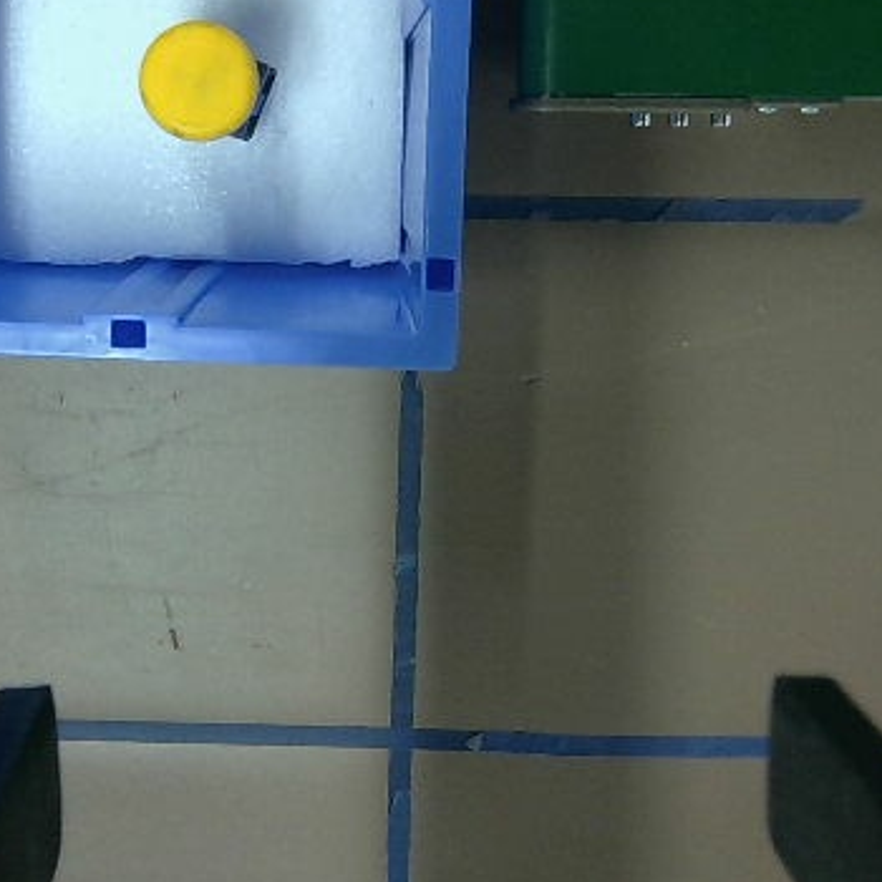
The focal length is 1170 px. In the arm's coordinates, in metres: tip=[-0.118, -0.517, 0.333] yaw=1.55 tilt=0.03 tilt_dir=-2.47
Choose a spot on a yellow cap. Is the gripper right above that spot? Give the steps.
Yellow cap: pixel (197, 74)
Going straight down, the gripper lands at: (363, 354)
Gap right in the image ~ -0.053 m
Gap up in the image ~ 0.109 m
Image right, in the arm's axes = (cos(yaw), sin(yaw)) = (cos(1.55), sin(1.55)) = (0.021, 1.000)
Image up, in the arm's axes = (-sin(yaw), cos(yaw)) = (-1.000, 0.021)
Move = gap right * image right + gap up * image up = -0.053 * (0.021, 1.000) + 0.109 * (-1.000, 0.021) = (-0.110, -0.051) m
Target = tip + move = (-0.118, -0.517) + (-0.110, -0.051) = (-0.228, -0.568) m
Length of the move = sqrt((-0.110)**2 + (-0.051)**2) = 0.121 m
Lined up (within 0.02 m)? 0.121 >= 0.02, so no
